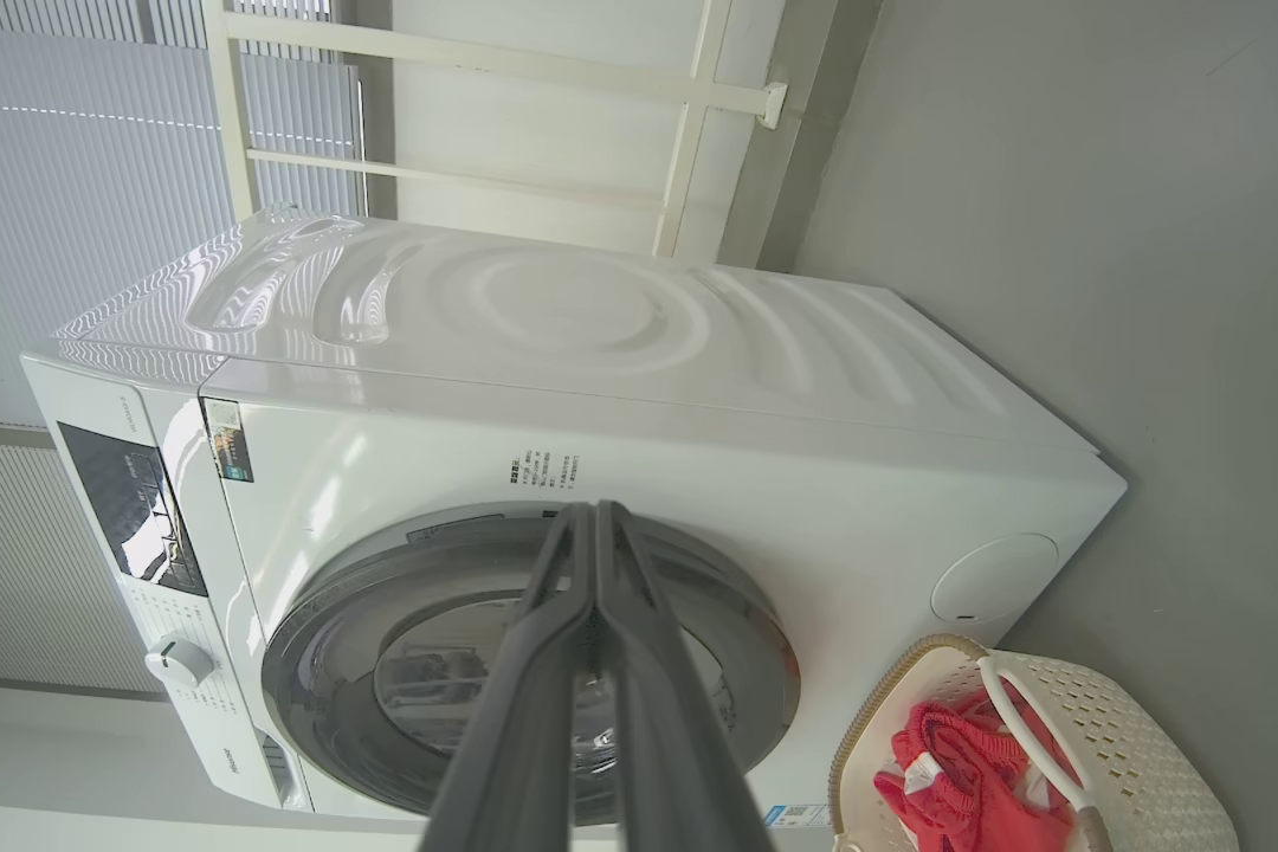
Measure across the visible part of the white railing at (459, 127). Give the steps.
Real size ~ 83.4 cm
Edge pixels: (221, 127), (701, 127)
Size in the image = 701 - 221 = 480 px
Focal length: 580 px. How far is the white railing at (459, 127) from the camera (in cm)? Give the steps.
Depth = focal length * real size / size in the image = 580 * 83.4 / 480 = 100.8 cm
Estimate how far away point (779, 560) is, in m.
0.454
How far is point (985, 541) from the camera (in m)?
0.448
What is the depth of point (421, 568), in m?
0.408
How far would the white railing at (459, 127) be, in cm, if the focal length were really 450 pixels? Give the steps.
Depth = focal length * real size / size in the image = 450 * 83.4 / 480 = 78.2 cm
